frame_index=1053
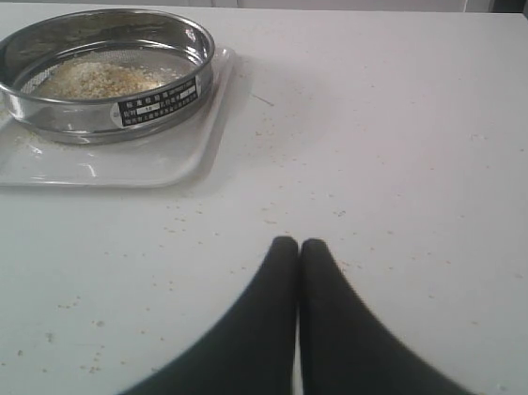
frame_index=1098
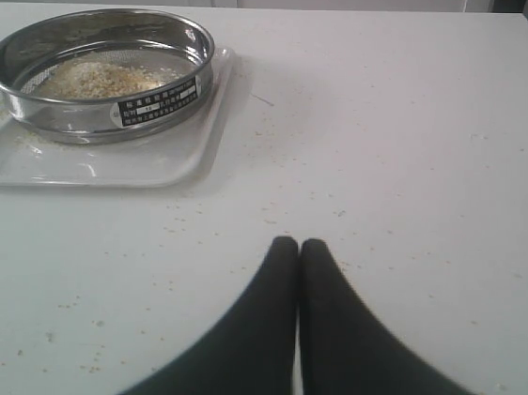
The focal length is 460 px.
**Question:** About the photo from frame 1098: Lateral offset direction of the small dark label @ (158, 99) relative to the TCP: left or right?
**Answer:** Should be left.

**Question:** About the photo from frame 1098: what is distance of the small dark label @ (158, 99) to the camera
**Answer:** About 41.5 centimetres from the camera.

